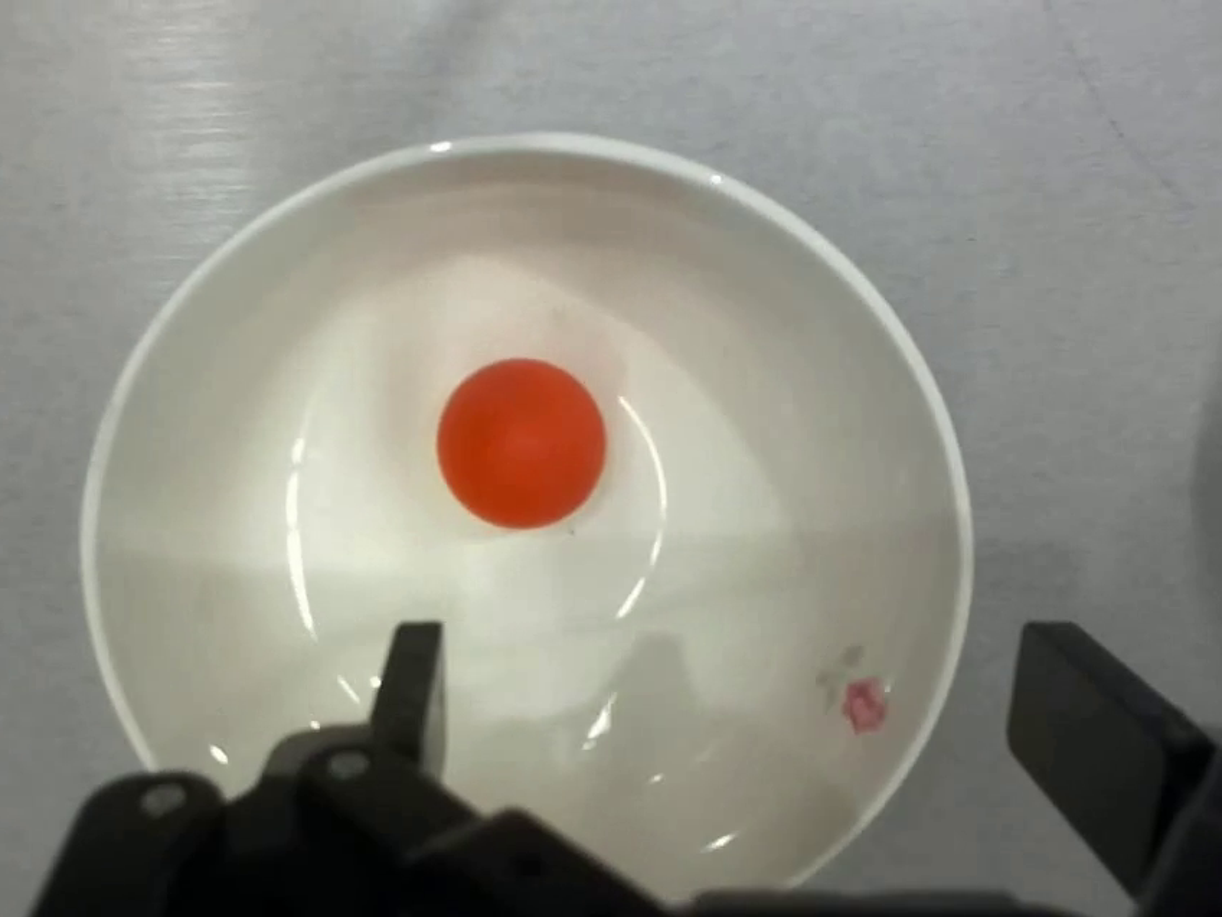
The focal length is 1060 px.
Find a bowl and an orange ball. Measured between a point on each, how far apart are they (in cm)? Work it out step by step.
Bowl: pixel (790, 361), depth ≈ 23.3 cm
Orange ball: pixel (520, 443), depth ≈ 24.0 cm
Offset in the image plane ≈ 6.2 cm
Depth offset = 24.0 - 23.3 = 0.7 cm
Total distance = √(offset in the image plane² + depth offset²) = √(6.2² + 0.7²) = 6.2 cm
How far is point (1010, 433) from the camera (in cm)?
28.0
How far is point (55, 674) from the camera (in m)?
0.302
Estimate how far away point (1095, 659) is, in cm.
14.1
